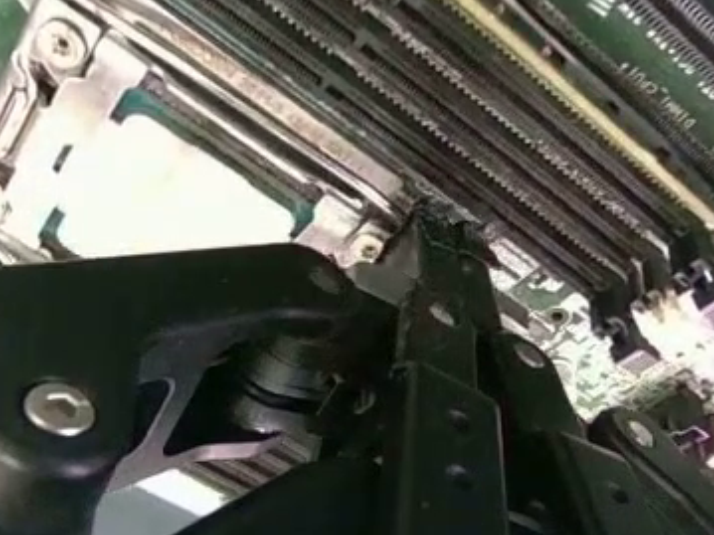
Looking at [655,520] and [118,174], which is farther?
[118,174]

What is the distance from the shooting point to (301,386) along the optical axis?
0.109 metres

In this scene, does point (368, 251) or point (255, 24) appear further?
point (368, 251)

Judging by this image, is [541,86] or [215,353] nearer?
[215,353]

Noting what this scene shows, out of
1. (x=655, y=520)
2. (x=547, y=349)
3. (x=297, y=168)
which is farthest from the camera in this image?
(x=547, y=349)

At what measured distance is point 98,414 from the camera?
0.072 m

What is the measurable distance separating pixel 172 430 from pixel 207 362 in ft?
0.039

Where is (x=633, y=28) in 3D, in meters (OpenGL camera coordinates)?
(0.046, 0.040, -0.131)

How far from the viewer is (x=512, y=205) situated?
155mm

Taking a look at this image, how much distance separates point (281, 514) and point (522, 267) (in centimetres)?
10.4

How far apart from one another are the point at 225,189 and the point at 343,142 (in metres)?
0.025

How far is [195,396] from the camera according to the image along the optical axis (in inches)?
4.20

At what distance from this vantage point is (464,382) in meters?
0.104

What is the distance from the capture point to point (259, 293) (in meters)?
0.101

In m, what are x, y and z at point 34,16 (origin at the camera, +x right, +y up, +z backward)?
(-0.057, 0.044, -0.143)

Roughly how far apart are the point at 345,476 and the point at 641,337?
90mm

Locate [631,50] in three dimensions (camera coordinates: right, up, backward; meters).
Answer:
(0.047, 0.037, -0.134)

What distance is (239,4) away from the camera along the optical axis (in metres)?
0.137

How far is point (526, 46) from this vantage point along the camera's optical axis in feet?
0.442

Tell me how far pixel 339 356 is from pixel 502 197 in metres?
0.059

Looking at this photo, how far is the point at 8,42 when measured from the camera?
0.497 feet

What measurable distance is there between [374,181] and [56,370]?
9.2 centimetres

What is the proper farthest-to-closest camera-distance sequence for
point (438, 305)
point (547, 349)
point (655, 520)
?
point (547, 349)
point (438, 305)
point (655, 520)
